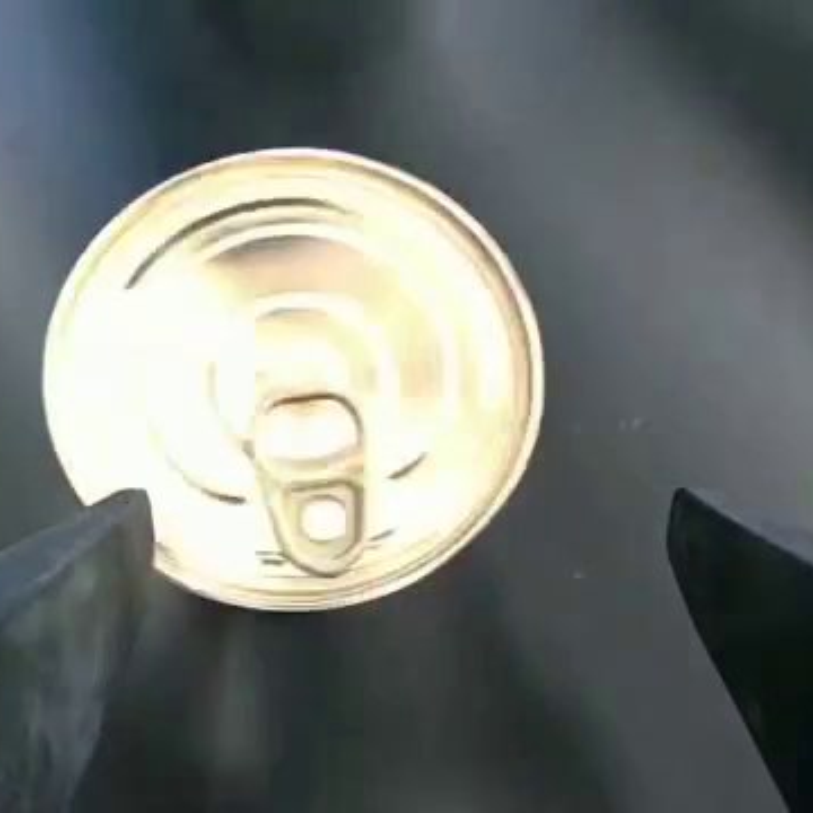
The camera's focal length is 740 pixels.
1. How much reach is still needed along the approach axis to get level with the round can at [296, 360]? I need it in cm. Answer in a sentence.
For the fingertips to be even with the round can at [296, 360], the arm must advance 3.4 centimeters.
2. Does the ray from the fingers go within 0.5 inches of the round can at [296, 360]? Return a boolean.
False
